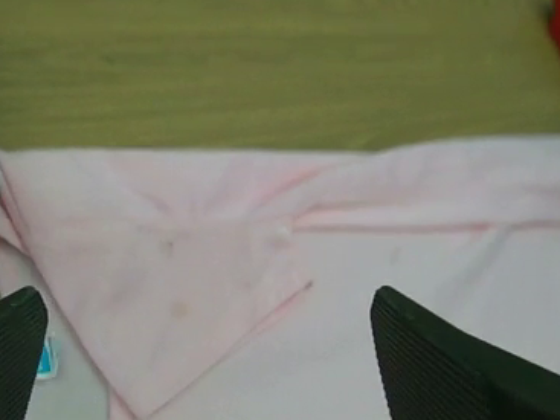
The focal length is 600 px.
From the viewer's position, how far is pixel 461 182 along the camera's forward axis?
0.523 metres

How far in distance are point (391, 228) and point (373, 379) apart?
0.122 m

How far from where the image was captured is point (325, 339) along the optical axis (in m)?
0.410

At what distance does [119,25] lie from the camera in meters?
0.469

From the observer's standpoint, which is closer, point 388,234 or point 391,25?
point 388,234

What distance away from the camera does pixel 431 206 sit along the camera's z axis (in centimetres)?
49.7

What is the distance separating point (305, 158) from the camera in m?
0.472

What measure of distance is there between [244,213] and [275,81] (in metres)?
0.135

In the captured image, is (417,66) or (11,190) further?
(417,66)

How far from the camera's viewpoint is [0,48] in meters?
0.419

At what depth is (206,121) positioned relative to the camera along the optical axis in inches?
18.05

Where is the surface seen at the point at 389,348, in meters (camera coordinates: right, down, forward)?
(0.025, 0.032, 0.138)

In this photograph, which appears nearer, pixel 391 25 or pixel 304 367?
pixel 304 367

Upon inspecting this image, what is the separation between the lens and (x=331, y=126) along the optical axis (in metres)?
0.505

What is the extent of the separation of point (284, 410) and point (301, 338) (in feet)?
0.163

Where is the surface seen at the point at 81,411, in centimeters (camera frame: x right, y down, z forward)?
(-11.4, 11.6, 33.1)

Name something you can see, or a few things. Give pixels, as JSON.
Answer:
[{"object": "blue neck label", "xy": [48, 359]}]

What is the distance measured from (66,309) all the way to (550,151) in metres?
0.462
